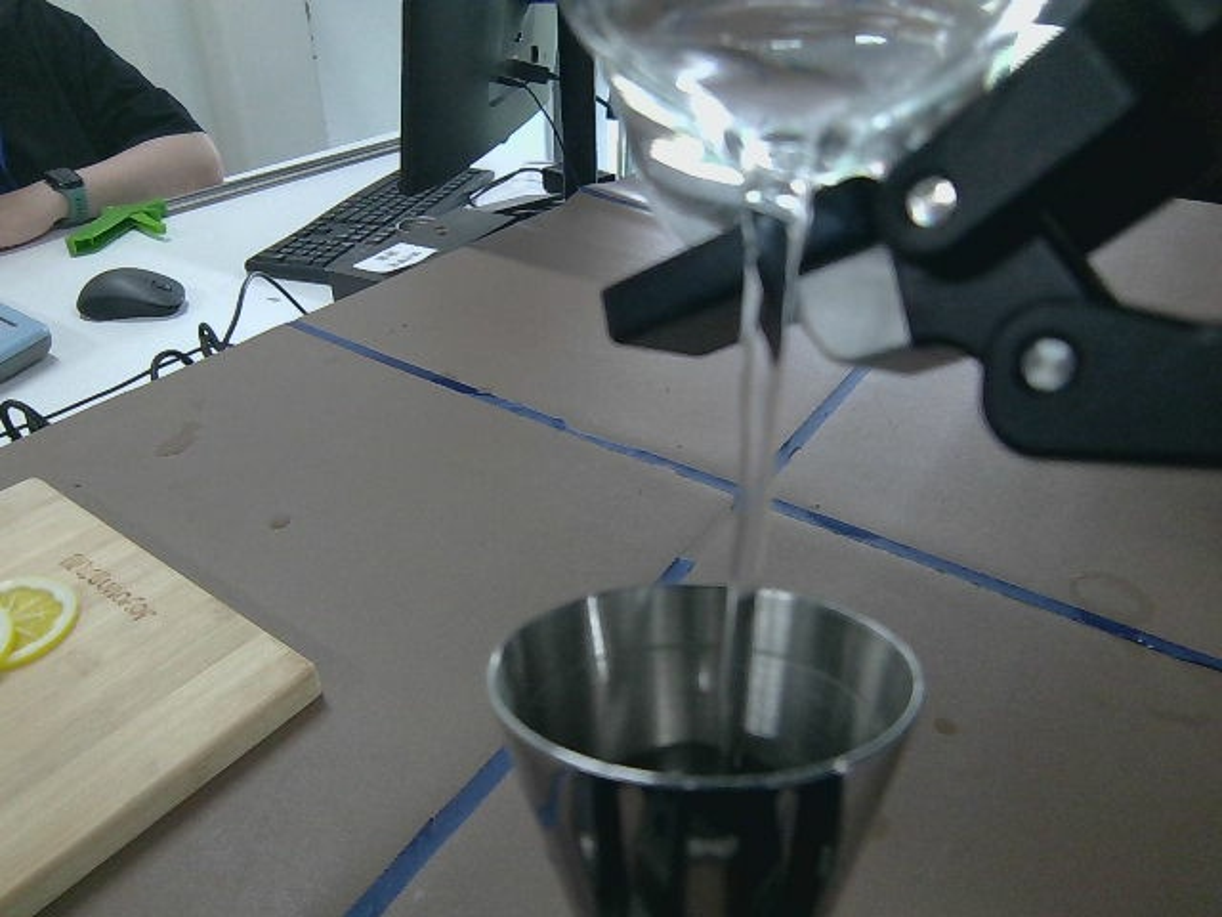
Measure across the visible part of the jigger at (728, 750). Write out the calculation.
Physical size ≈ 4.2 cm
Opposite edges: (510, 750), (900, 750)
Apparent size = 900 - 510 = 390 px
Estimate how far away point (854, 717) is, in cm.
11.8
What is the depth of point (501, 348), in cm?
66.5
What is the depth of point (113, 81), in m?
1.226
